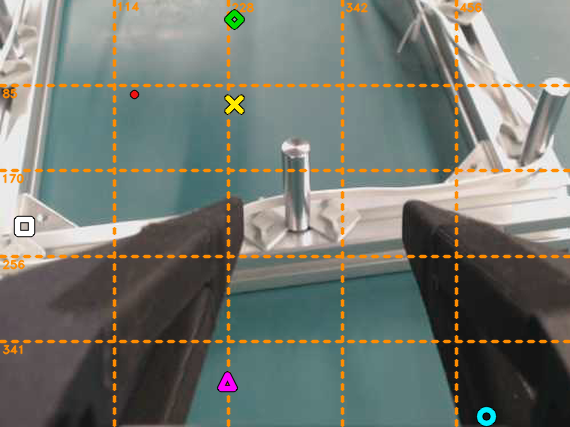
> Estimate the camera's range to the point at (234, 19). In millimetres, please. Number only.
506
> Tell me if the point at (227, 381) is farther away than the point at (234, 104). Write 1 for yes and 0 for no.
0
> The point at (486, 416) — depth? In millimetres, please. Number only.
120
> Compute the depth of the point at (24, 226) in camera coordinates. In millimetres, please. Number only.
361
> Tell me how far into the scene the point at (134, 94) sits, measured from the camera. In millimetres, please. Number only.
458
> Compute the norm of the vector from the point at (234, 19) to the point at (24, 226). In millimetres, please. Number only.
223
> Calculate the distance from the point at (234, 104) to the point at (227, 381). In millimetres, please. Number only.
186
